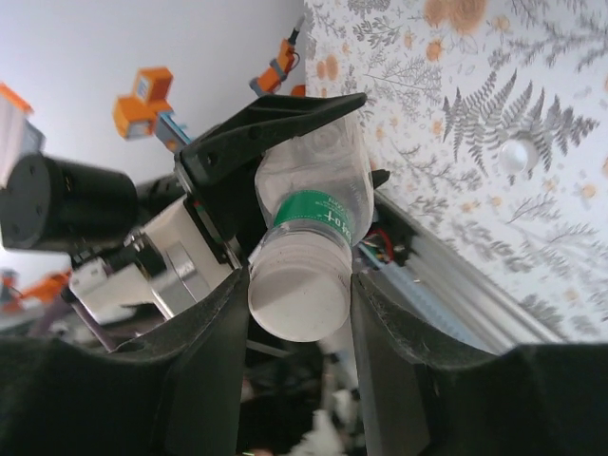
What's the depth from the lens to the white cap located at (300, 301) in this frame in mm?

137 mm.

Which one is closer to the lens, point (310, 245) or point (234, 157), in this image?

Point (310, 245).

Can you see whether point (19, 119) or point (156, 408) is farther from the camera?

Point (19, 119).

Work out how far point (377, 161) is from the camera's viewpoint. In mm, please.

553 mm.

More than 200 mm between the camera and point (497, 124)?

Yes.

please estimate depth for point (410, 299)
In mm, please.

568 mm.

